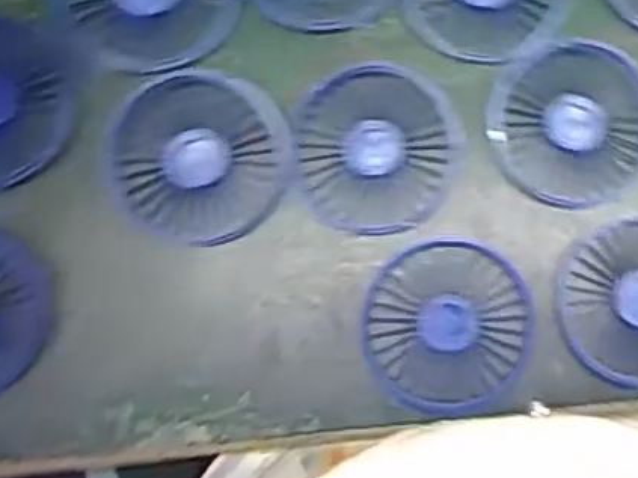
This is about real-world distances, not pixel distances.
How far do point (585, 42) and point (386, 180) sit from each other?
5.12 inches

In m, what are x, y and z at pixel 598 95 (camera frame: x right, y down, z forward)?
(0.147, -0.076, 0.448)

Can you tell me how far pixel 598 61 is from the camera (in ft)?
1.469

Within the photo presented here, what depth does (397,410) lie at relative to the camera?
1.533 feet

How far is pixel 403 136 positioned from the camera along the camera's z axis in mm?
467

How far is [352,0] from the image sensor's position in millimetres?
470

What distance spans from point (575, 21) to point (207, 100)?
0.199 meters

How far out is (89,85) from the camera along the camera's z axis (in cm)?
49.3

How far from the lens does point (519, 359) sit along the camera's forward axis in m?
0.458

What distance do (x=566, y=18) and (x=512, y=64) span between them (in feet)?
0.132

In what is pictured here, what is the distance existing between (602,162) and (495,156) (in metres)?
0.058

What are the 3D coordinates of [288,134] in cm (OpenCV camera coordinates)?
(-1.4, -5.5, 47.0)

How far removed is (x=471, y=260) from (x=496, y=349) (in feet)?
0.161

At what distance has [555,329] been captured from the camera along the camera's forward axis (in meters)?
0.464

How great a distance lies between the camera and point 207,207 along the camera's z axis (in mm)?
476

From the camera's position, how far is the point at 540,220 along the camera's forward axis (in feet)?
1.524

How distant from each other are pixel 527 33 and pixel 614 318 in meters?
0.161

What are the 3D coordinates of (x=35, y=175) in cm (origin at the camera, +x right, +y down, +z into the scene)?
(-13.9, -3.3, 48.2)
